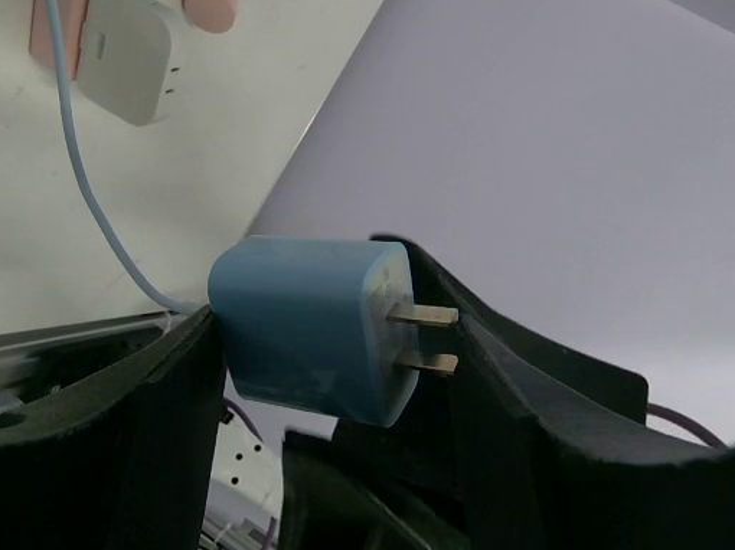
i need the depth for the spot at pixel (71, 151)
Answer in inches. 14.5 in
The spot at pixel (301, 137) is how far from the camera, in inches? 30.4 in
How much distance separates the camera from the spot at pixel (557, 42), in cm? 79.7 cm
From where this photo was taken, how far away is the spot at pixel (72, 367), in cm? 52.9 cm
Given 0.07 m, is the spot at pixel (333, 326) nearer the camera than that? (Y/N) N
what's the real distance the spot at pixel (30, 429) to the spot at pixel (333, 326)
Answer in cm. 6.8 cm
